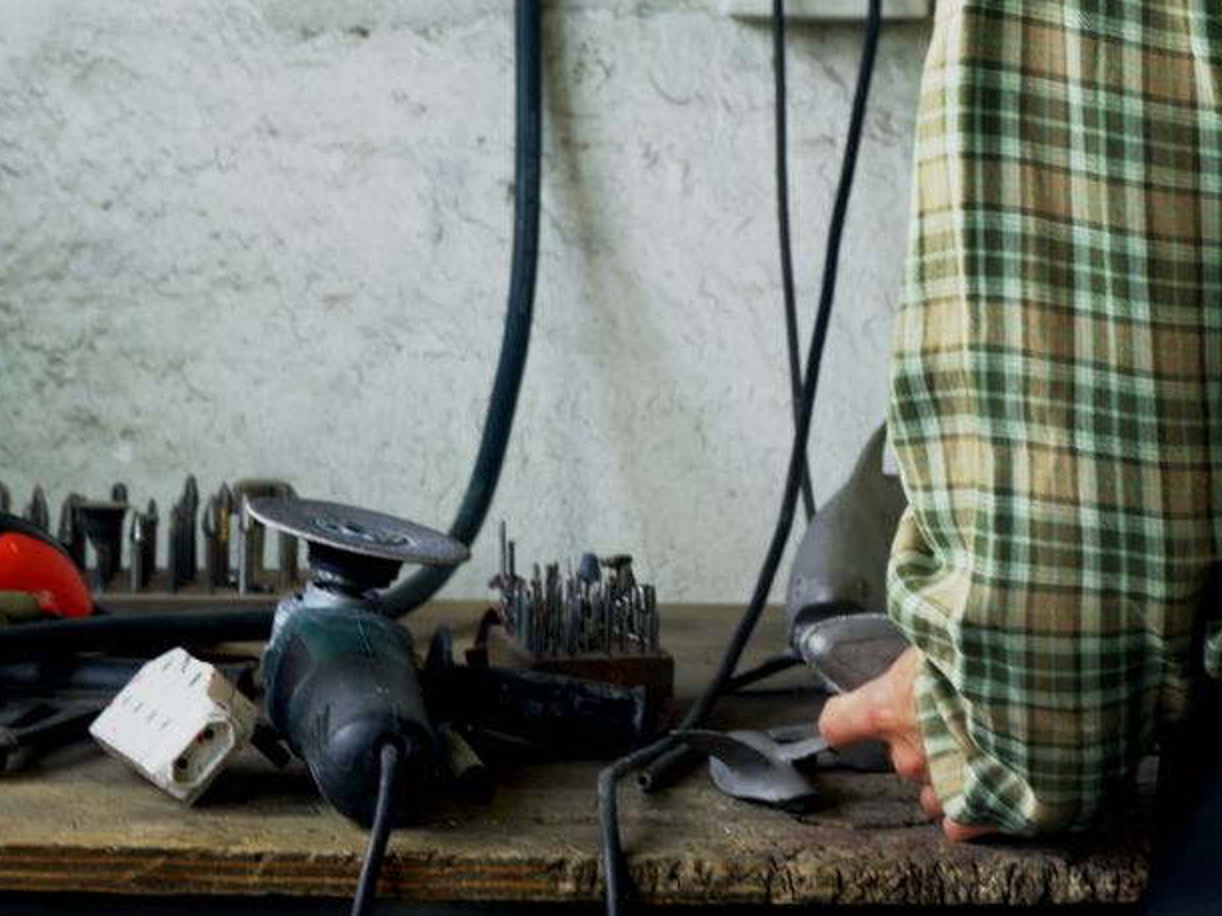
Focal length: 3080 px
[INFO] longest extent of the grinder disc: 0.14 m
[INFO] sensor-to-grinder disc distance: 1.86 m
